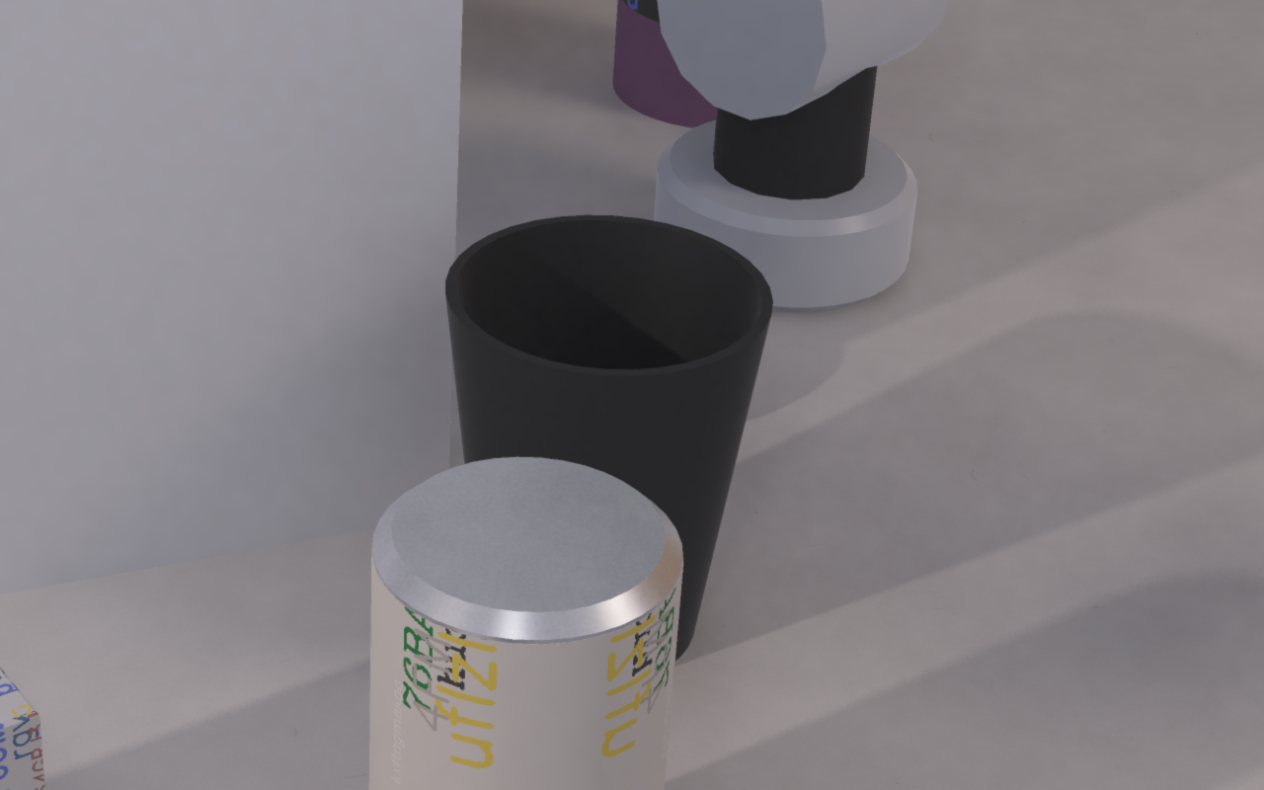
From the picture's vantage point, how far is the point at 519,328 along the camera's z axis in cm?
72.2

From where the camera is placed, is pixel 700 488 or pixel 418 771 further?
pixel 700 488

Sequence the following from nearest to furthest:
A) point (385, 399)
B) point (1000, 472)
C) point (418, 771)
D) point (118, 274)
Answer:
point (418, 771)
point (118, 274)
point (385, 399)
point (1000, 472)

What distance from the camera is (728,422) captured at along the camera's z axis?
2.223 ft

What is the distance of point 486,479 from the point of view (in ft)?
1.884

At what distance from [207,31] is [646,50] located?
0.359m

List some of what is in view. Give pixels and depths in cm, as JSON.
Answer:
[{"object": "cup", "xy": [613, 322], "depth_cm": 73.0}]

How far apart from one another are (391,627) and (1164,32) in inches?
26.36

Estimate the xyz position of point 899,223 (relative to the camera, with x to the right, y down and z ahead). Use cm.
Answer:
(9.1, -5.8, 89.6)

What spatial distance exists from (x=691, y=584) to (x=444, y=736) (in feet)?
0.555

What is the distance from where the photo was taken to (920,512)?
2.610 ft

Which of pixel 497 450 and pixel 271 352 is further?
pixel 271 352

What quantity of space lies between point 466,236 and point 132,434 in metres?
0.230

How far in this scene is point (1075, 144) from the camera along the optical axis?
3.355ft

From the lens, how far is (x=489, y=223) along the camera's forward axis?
3.076 feet

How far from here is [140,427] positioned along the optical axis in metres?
0.722

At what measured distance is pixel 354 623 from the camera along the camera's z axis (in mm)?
730

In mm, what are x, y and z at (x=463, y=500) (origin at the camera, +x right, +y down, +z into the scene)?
(-36, 23, 567)
